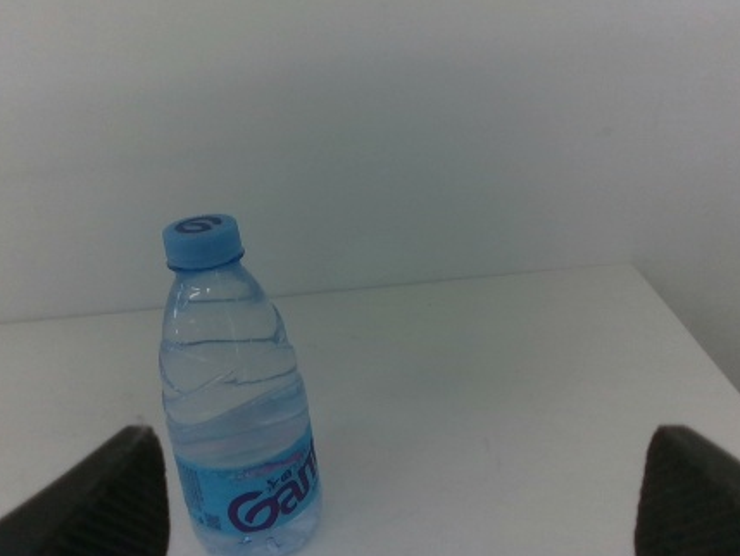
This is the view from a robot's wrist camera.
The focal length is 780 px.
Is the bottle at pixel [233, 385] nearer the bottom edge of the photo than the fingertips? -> No.
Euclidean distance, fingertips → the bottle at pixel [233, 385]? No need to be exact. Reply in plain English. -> 0.23 m, roughly.
